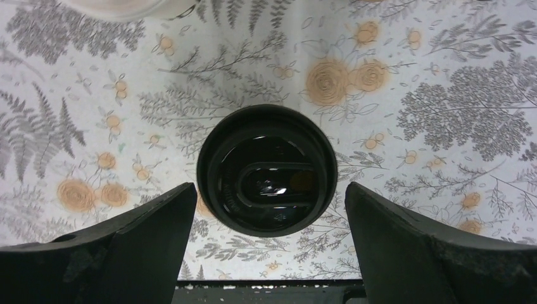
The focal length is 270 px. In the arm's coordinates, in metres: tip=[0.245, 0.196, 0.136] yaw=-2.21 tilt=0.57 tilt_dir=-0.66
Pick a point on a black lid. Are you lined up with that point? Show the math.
Black lid: pixel (267, 168)
Spot straight below the gripper: (269, 180)
Offset right in the image ≈ 0.000 m
Offset up in the image ≈ 0.007 m
Image right, in the arm's axes = (cos(yaw), sin(yaw)) = (cos(-2.21), sin(-2.21)) = (-0.597, -0.803)
Image up, in the arm's axes = (-sin(yaw), cos(yaw)) = (0.803, -0.597)
Move = offset right × image right + offset up × image up = 0.000 × (-0.597, -0.803) + 0.007 × (0.803, -0.597) = (0.006, -0.004) m
New position = tip + move = (0.245, 0.196) + (0.006, -0.004) = (0.251, 0.192) m
Length of the move = √(0.006² + (-0.004)²) = 0.007 m
Lined up (within 0.02 m)? 0.007 < 0.02, so yes
